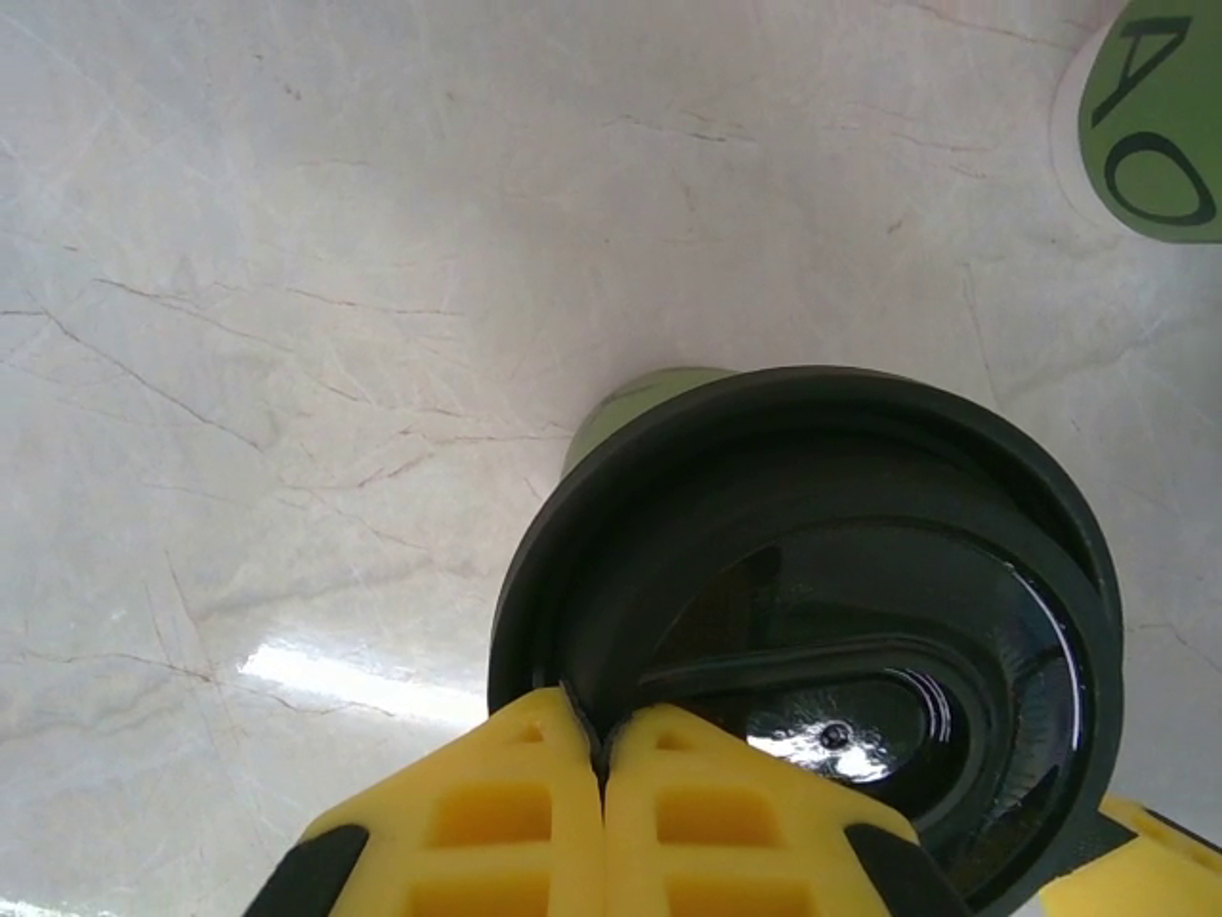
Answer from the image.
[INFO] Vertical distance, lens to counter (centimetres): 20.3
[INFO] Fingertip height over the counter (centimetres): 11.8
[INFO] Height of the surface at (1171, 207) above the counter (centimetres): 3.4
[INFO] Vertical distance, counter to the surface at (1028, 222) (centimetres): 0.0
